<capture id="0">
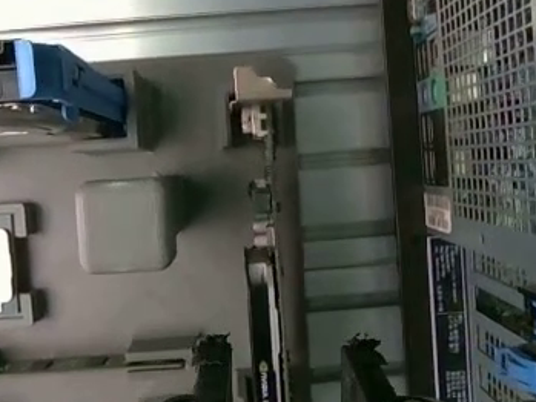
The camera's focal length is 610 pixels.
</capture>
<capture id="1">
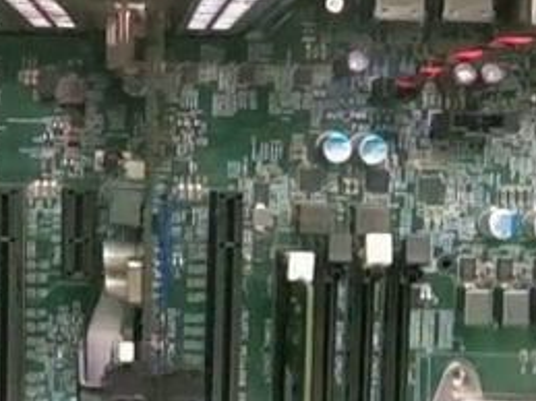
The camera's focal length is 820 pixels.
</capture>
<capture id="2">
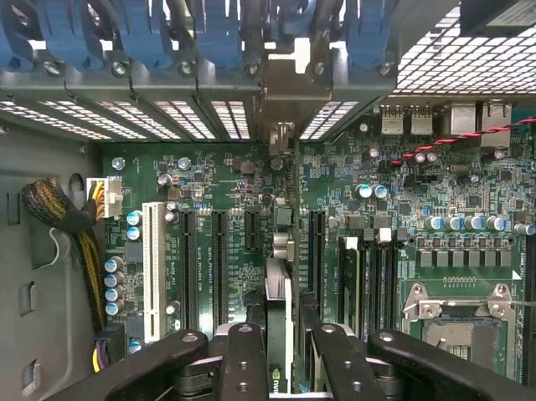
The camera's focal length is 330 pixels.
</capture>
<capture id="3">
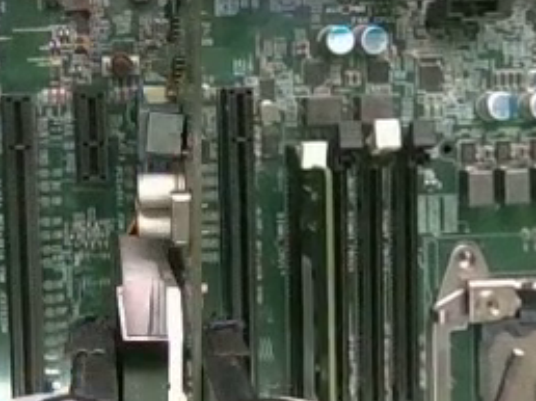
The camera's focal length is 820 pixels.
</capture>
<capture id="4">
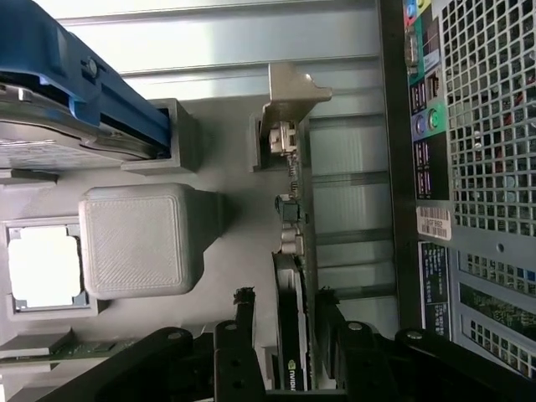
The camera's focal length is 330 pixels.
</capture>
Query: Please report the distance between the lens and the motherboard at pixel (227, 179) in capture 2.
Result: 21.1 cm
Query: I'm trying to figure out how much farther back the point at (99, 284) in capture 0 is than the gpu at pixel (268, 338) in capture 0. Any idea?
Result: 7.2 cm
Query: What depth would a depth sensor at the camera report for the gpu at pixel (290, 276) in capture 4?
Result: 15.0 cm
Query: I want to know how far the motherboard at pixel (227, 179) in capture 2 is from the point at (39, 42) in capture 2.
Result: 12.6 cm
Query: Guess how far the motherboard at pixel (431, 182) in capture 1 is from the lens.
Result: 24.1 cm
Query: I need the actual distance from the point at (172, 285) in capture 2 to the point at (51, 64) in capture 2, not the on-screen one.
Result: 14.7 cm
